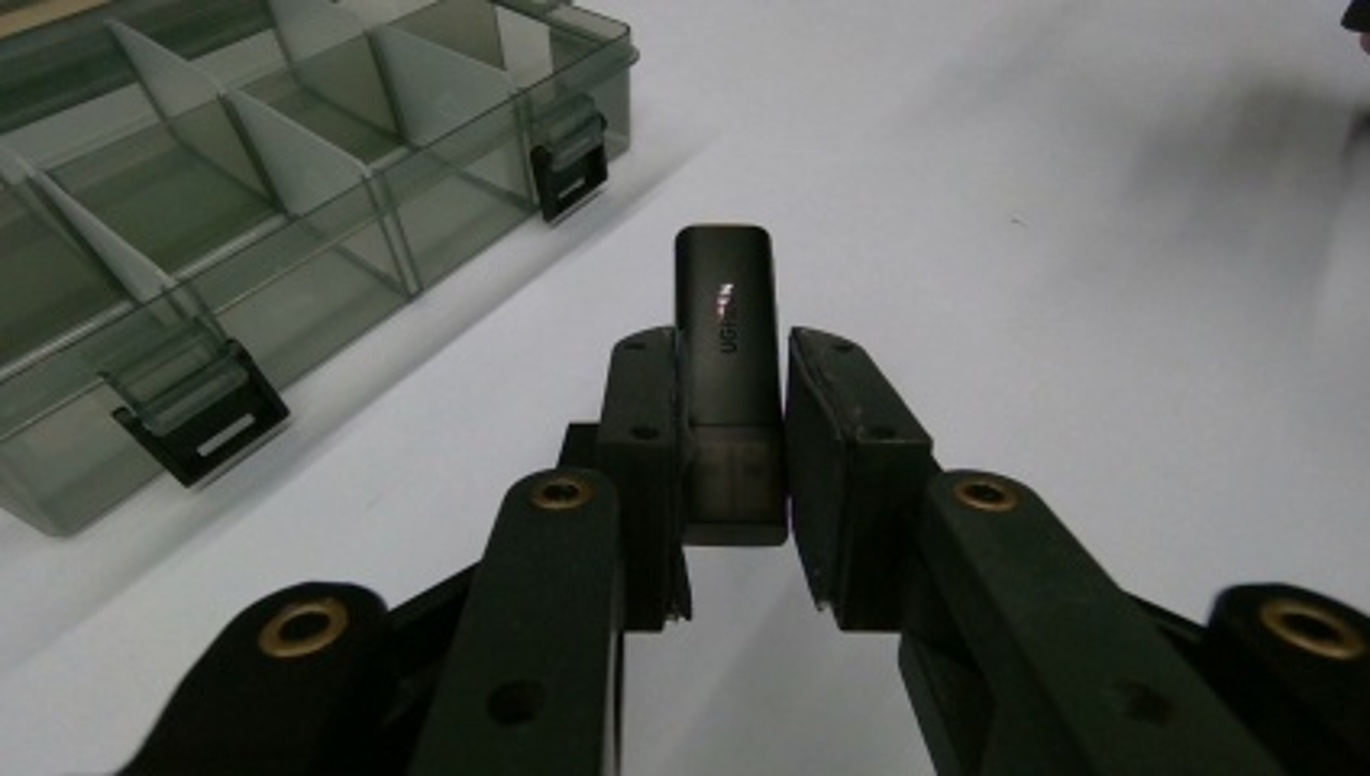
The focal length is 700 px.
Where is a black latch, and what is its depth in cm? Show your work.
Location: (567, 156)
Endpoints: (568, 105), (568, 208)
Size in pixels = 208 - 105 = 103 px
True size ≈ 3.1 cm
Distance from the camera = focal length * true size / size in pixels = 700 * 3.1 / 103 = 21.1 cm
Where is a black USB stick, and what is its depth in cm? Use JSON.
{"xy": [725, 279], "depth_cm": 11.1}
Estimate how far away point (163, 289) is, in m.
0.139
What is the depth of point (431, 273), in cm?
19.6
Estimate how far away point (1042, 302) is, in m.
0.201
